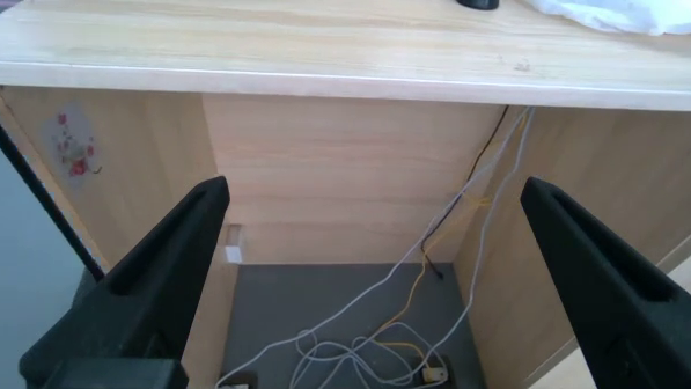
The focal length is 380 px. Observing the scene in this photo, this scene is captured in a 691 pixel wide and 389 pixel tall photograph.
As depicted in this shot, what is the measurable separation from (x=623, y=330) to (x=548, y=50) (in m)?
0.35

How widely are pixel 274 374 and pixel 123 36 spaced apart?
3.045 ft

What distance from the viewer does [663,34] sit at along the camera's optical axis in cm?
40.8

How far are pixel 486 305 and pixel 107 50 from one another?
3.386ft

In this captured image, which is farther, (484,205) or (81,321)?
(484,205)

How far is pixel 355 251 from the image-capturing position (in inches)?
47.68

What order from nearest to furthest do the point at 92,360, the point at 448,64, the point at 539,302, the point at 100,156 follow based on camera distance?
the point at 92,360
the point at 448,64
the point at 100,156
the point at 539,302

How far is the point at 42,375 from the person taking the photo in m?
0.06

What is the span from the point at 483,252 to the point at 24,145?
1.01 meters

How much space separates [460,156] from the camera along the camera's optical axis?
956 mm

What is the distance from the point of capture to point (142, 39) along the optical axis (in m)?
0.32

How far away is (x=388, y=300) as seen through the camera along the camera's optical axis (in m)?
1.16

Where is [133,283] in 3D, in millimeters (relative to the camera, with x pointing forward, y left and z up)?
(84, 48, -20)

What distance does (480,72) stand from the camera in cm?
32.3

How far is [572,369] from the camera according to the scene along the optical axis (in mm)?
771

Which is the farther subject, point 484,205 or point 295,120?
point 484,205

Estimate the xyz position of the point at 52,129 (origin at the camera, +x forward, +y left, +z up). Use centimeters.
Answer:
(36.8, 28.7, 6.4)

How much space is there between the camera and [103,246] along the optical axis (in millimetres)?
460

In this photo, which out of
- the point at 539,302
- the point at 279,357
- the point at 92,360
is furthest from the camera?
the point at 279,357

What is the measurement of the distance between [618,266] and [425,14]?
0.37 meters

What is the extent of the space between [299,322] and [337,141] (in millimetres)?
551

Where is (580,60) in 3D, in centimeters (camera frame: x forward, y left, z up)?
(35.3, -21.9, 12.5)

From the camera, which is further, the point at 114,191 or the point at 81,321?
the point at 114,191
